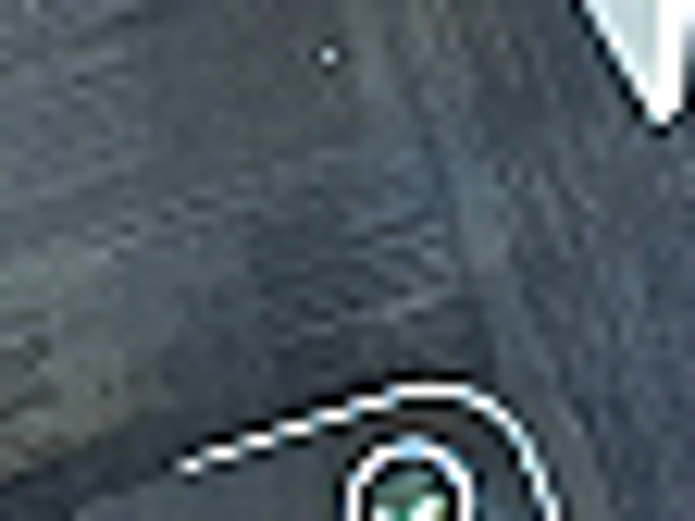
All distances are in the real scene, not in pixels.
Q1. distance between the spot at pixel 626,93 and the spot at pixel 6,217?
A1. 18.9 inches

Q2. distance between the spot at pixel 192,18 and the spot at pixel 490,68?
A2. 9.6 inches

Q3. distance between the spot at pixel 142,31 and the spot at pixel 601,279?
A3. 16.3 inches

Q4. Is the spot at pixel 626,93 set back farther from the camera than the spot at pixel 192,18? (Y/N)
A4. N

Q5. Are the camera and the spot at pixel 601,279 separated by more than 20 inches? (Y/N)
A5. Y

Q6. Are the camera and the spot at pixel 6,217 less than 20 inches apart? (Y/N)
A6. N

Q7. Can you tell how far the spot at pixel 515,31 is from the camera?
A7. 31.1 inches

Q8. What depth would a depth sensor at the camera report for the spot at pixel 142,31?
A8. 34.7 inches

